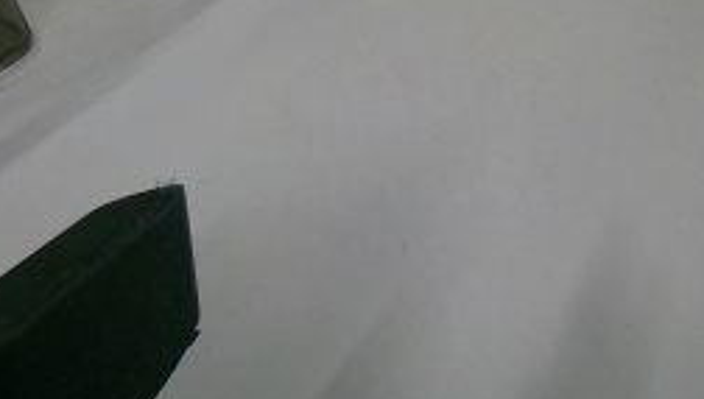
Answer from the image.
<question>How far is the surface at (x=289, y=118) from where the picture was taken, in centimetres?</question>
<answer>~18.1 centimetres</answer>
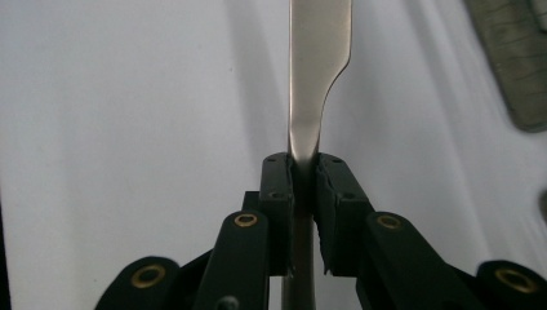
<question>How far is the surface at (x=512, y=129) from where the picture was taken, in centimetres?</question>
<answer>~14.4 centimetres</answer>
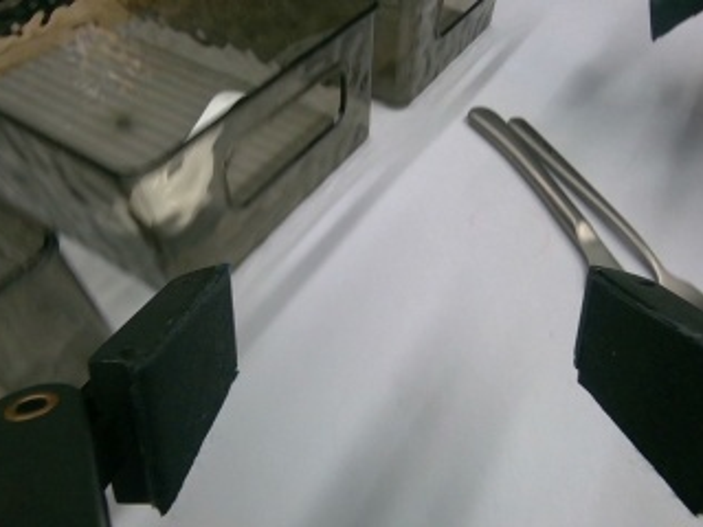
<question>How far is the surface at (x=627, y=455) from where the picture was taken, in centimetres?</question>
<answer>~17.3 centimetres</answer>
